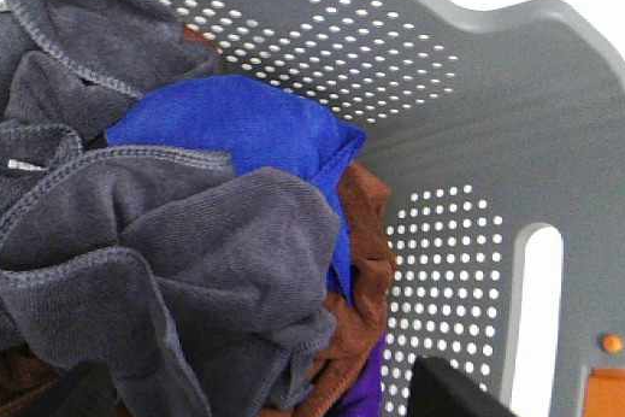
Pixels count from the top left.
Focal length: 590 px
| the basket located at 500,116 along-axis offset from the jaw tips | 224 millimeters |
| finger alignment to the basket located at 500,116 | Right: 134 millimeters and up: 23 millimeters |
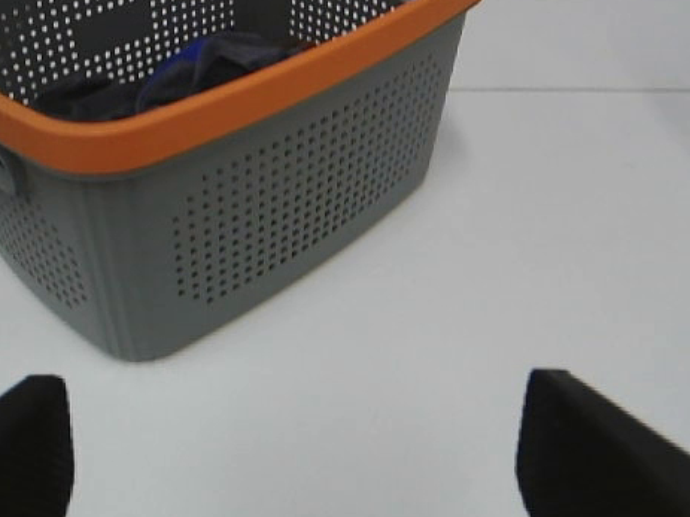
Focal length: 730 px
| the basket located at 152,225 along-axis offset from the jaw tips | 279 millimeters |
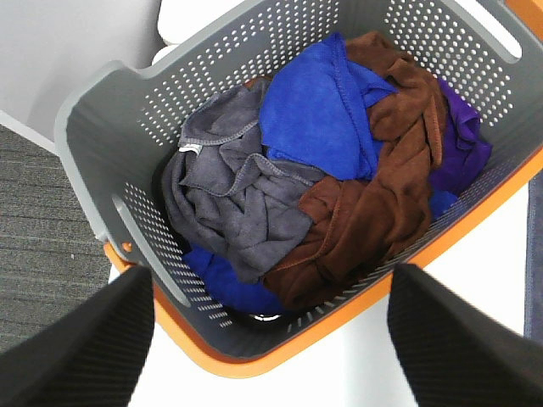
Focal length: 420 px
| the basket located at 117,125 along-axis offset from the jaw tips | 281 millimeters |
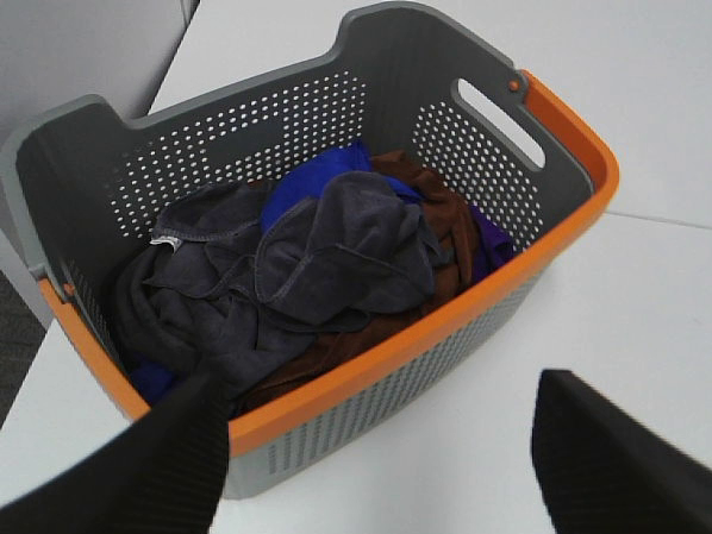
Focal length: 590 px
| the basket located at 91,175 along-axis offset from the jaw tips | 332 millimeters |
